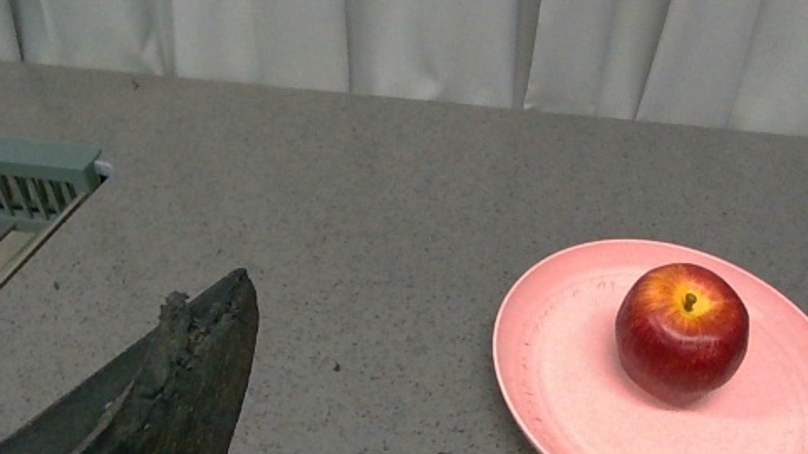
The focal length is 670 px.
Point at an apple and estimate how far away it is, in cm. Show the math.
Location: (683, 320)
Edge pixels: (633, 284), (728, 379)
Size in the image = sqrt((728 - 633)^2 + (379 - 284)^2) = 134 px
Physical size ≈ 7.6 cm
Depth = focal length * physical size / size in the image = 670 * 7.6 / 134 = 38.0 cm
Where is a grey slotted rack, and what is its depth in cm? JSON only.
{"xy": [5, 191], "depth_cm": 64.7}
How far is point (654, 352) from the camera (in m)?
0.392
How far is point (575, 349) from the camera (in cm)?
45.2
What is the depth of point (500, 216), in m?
0.585
